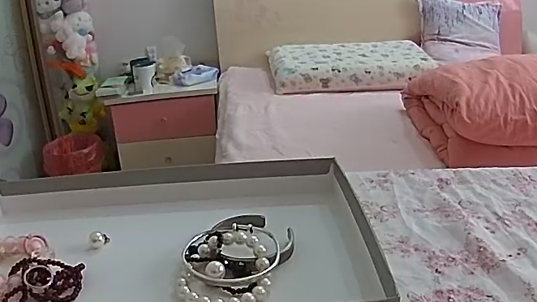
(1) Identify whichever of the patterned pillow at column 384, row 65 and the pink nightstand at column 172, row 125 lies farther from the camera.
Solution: Looks like the pink nightstand.
